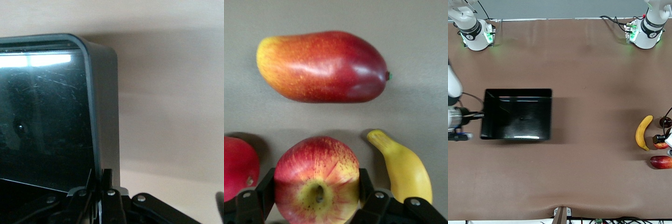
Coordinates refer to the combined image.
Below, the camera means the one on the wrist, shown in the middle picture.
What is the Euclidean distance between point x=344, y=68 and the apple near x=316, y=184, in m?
About 0.092 m.
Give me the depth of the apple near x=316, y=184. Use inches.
Around 5.2 in.
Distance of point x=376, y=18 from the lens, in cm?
Depth: 19.5 cm.
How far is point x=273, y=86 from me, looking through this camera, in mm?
164 mm or so.
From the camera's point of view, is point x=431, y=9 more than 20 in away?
Nope
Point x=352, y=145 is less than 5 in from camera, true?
Nope
